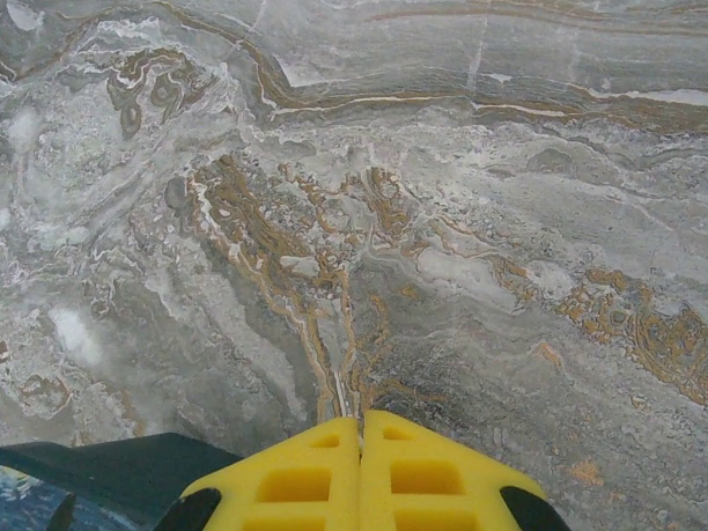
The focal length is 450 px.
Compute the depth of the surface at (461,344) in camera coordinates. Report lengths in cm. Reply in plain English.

The depth of the surface at (461,344) is 16.2 centimetres.

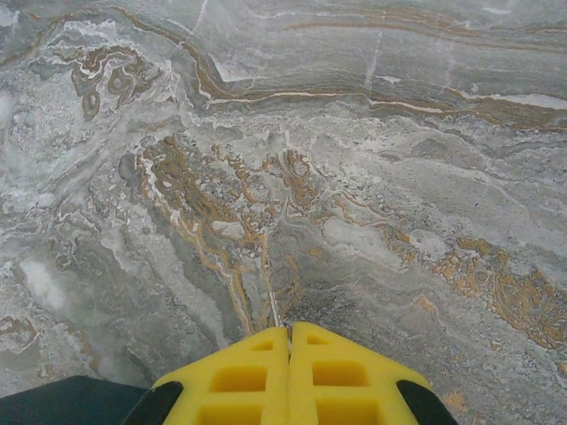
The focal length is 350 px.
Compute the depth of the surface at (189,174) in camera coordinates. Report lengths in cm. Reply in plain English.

The depth of the surface at (189,174) is 17.8 centimetres.

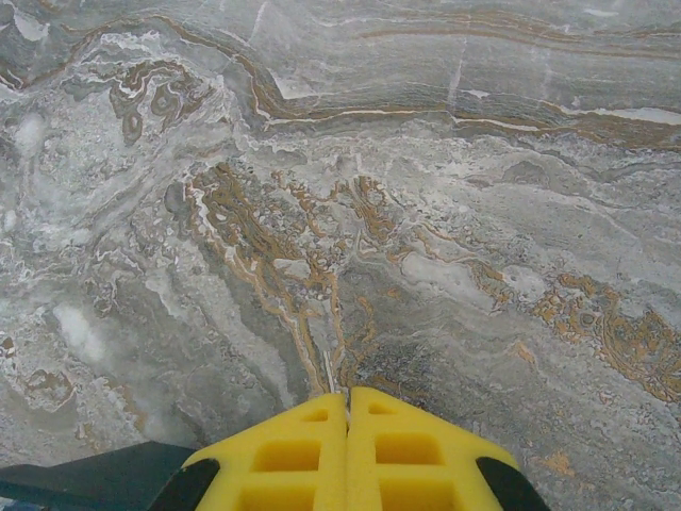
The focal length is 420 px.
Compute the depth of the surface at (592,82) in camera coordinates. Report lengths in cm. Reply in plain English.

The depth of the surface at (592,82) is 18.2 centimetres.

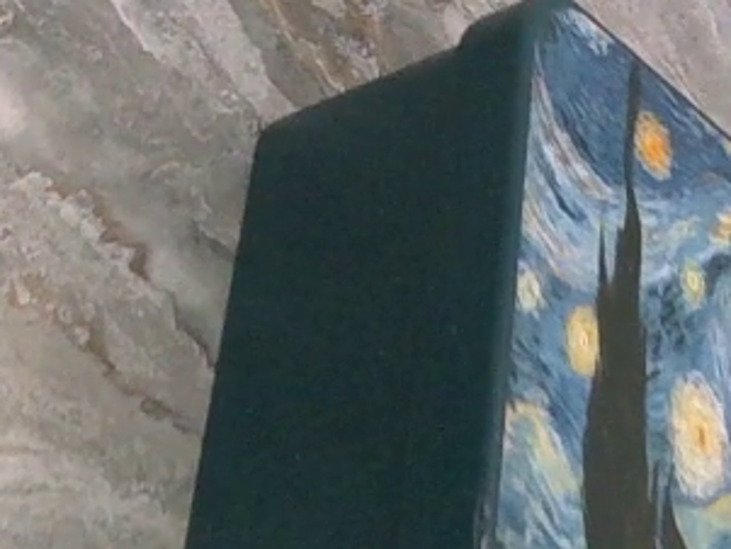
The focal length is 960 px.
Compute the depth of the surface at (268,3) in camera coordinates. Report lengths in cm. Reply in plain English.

The depth of the surface at (268,3) is 22.3 centimetres.

